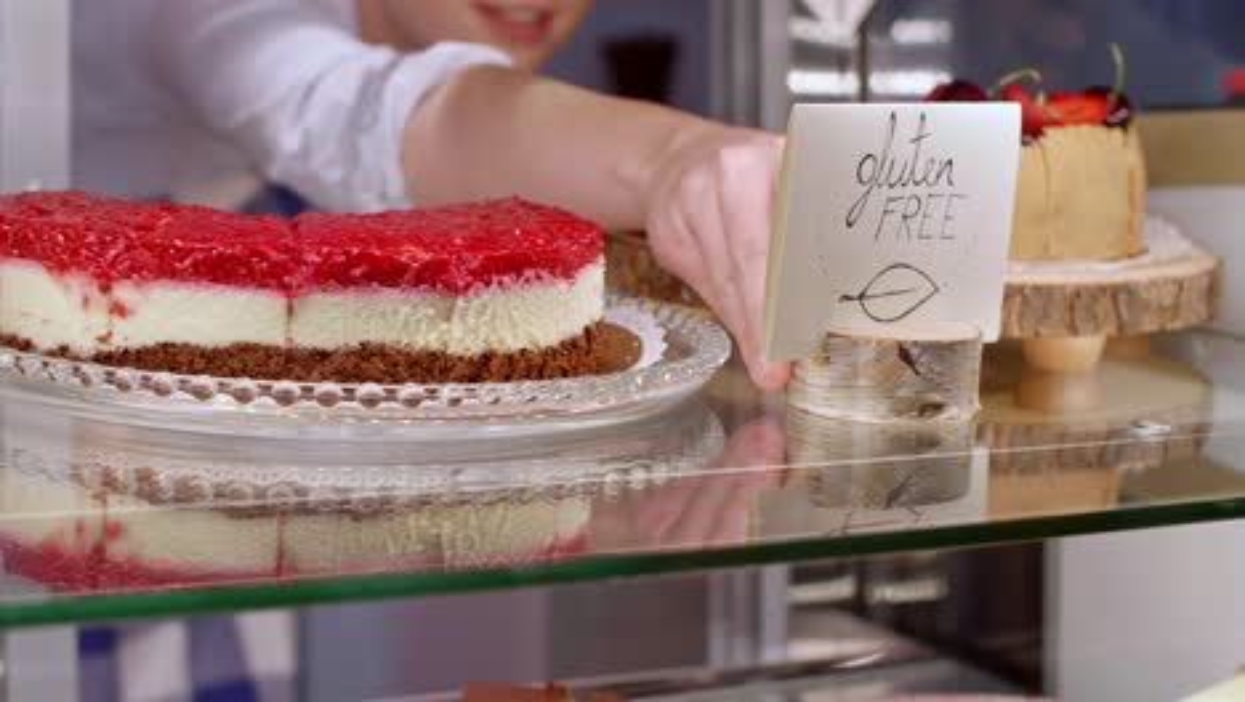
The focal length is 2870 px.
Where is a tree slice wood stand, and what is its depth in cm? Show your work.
Location: (1107, 304)
Opposite edges: (1004, 328), (1217, 277)
Size in the image = sqrt((1217 - 1004)**2 + (328 - 277)**2) = 219 px
Real size ~ 11.3 cm
Depth = focal length * real size / size in the image = 2870 * 11.3 / 219 = 148.1 cm
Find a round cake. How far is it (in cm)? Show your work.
Location: (1073, 171)
Opposite edges: (1028, 73), (1113, 259)
Size in the image = sqrt((1113 - 1028)**2 + (259 - 73)**2) = 205 px
Real size ~ 11.4 cm
Depth = focal length * real size / size in the image = 2870 * 11.4 / 205 = 159.6 cm
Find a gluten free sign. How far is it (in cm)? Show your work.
Location: (889, 222)
Opposite edges: (767, 328), (1017, 113)
Size in the image = sqrt((1017 - 767)**2 + (328 - 113)**2) = 330 px
Real size ~ 14.4 cm
Depth = focal length * real size / size in the image = 2870 * 14.4 / 330 = 125.2 cm
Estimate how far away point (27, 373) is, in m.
1.24
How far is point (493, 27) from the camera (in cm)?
177.2
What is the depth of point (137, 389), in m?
1.21
